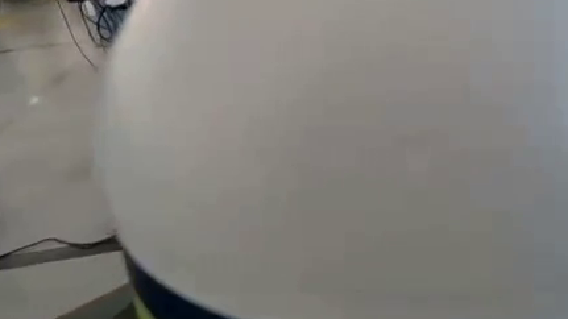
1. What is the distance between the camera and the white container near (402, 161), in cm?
Its depth is about 4.6 cm.
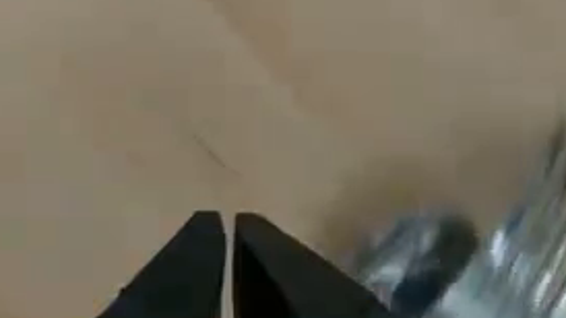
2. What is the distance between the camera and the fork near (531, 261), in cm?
Its depth is about 20.1 cm.
